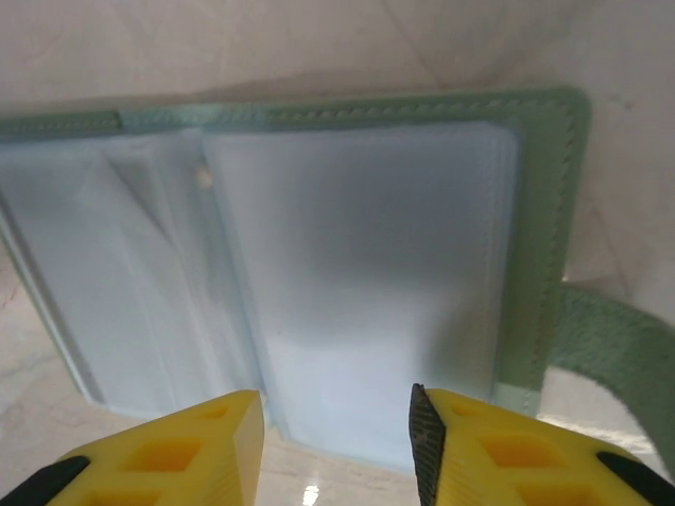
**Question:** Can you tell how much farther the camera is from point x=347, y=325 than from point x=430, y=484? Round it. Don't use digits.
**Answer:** Two centimetres

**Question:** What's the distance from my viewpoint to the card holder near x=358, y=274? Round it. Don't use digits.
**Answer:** Nine centimetres

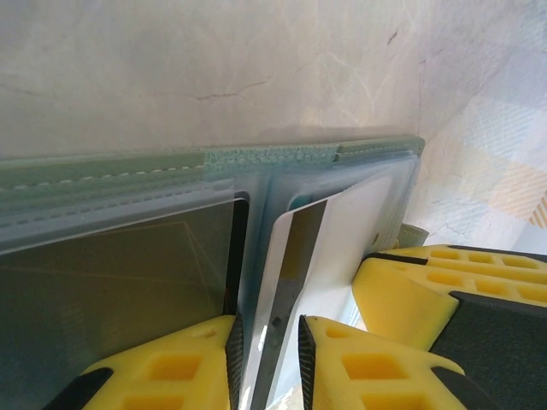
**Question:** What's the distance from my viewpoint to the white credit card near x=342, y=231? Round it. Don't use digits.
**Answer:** Ten centimetres

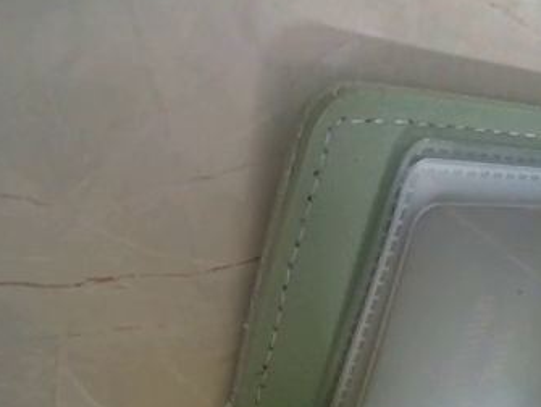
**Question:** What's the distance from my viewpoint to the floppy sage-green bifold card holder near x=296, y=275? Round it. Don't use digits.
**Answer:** Eight centimetres

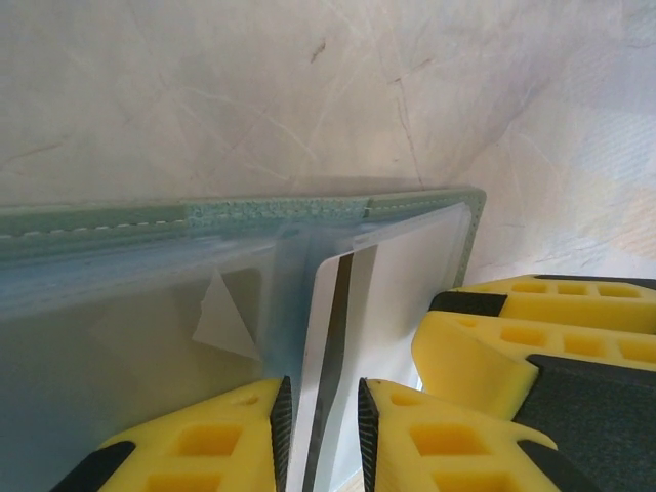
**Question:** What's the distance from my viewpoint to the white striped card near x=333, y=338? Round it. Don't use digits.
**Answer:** Ten centimetres

